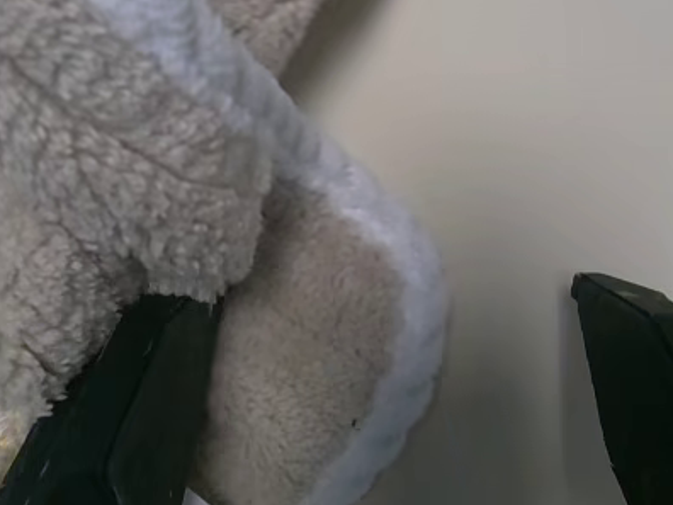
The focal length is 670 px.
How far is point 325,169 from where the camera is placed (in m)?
0.132

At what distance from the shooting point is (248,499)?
4.96 inches

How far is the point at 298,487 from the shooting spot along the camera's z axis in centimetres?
12.7

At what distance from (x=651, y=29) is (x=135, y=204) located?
0.115 meters

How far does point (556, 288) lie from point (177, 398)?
0.083 m

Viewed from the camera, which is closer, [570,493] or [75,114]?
[75,114]

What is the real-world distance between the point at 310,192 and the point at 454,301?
37 millimetres

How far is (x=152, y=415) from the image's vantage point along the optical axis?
0.092 metres

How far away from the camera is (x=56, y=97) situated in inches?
4.08

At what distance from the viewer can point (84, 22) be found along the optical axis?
0.103 meters

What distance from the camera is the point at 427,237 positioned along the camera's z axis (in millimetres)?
137

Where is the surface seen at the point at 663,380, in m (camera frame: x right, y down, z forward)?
(0.045, 0.018, 0.094)

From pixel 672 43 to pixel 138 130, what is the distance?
4.56 inches

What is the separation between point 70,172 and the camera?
0.349 ft

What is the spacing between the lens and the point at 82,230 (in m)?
0.111

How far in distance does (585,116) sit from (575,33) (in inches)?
0.70

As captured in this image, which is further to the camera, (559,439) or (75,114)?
(559,439)

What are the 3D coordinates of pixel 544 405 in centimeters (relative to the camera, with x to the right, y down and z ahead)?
(4.4, 3.2, 14.3)

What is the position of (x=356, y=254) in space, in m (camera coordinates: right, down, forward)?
(0.004, 0.000, 0.131)
